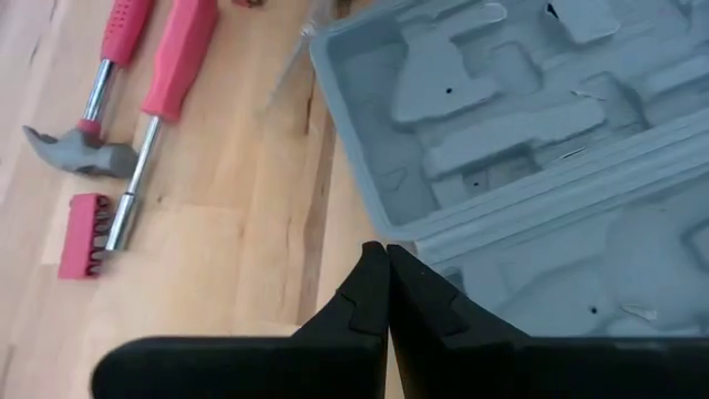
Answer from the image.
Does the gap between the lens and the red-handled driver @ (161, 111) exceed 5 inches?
yes
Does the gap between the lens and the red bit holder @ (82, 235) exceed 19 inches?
no
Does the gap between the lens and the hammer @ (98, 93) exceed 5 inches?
yes
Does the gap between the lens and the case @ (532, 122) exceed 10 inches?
no
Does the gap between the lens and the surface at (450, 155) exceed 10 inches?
no
